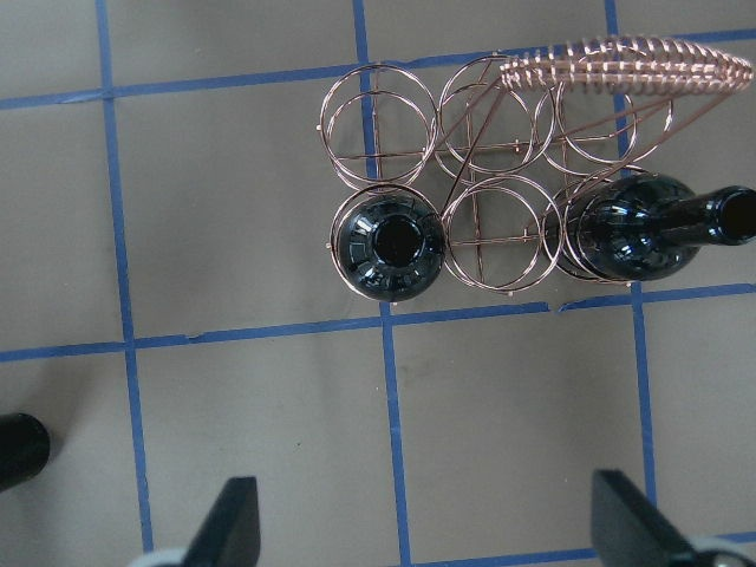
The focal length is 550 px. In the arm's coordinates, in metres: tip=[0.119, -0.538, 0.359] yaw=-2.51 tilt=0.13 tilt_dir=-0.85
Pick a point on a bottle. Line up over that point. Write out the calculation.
Bottle: pixel (636, 229)
Going straight down, the gripper lands at: (399, 359)
Gap right in the image ≈ 0.146 m
Gap up in the image ≈ 0.099 m
Image right, in the arm's axes = (cos(yaw), sin(yaw)) = (cos(-2.51), sin(-2.51)) = (-0.807, -0.590)
Image up, in the arm's axes = (-sin(yaw), cos(yaw)) = (0.590, -0.807)
Move = gap right × image right + gap up × image up = 0.146 × (-0.807, -0.590) + 0.099 × (0.590, -0.807) = (-0.059, -0.166) m
New position = tip + move = (0.119, -0.538) + (-0.059, -0.166) = (0.060, -0.704) m
Distance to move = √((-0.059)² + (-0.166)²) = 0.176 m
Lined up already (within 0.02 m)? 0.176 ≥ 0.02, so no
